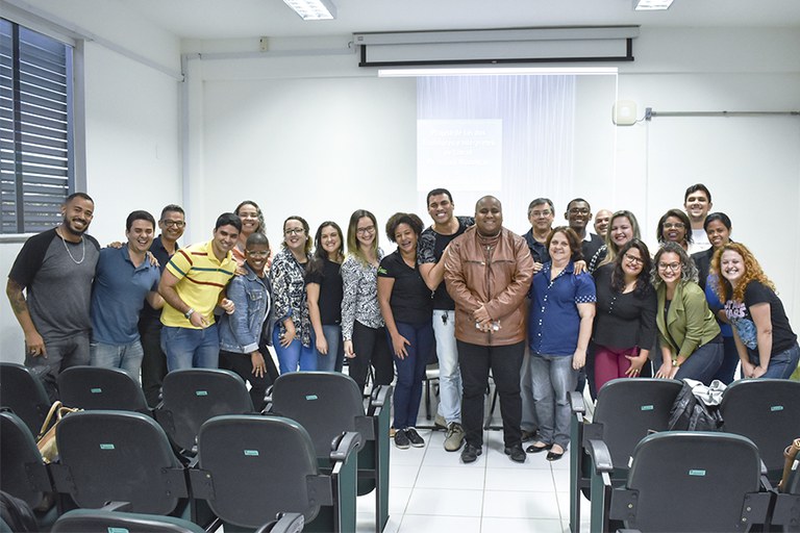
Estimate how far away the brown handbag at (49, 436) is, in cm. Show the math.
Edge pixels: (68, 406), (43, 462)
Actual size ~ 23.3 cm
Size in the image = sqrt((68 - 43)**2 + (462 - 406)**2) = 61 px
Focal length ~ 630 px
Distance = focal length * actual size / size in the image = 630 * 23.3 / 61 = 240.6 cm
